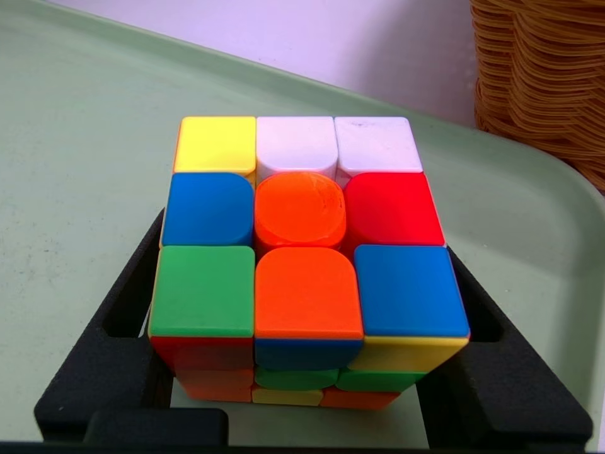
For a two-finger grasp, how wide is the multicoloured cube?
Maybe 2.1 in.
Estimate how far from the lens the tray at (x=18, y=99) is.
Around 8.0 in.
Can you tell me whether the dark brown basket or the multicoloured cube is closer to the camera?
The multicoloured cube is closer to the camera.
